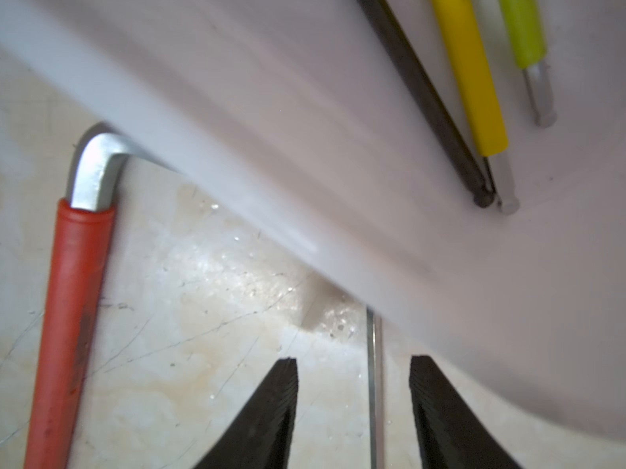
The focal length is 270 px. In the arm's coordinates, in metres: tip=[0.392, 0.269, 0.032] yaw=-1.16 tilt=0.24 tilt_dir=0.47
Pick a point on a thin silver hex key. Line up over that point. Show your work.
Thin silver hex key: at (373, 384)
Where the gripper would land: (350, 345)
Offset right in the image ≈ 0.010 m
Offset up in the image ≈ -0.020 m
Image right, in the arm's axes = (cos(yaw), sin(yaw)) = (cos(-1.16), sin(-1.16)) = (0.399, -0.917)
Image up, in the arm's axes = (-sin(yaw), cos(yaw)) = (0.917, 0.399)
Move = offset right × image right + offset up × image up = 0.010 × (0.399, -0.917) + (-0.020) × (0.917, 0.399) = (-0.014, -0.017) m
Goal = tip + move = (0.392, 0.269) + (-0.014, -0.017) = (0.378, 0.252) m
Distance to move = √((-0.014)² + (-0.017)²) = 0.022 m
Lined up before the move (within 0.02 m)? 0.022 ≥ 0.02, so no
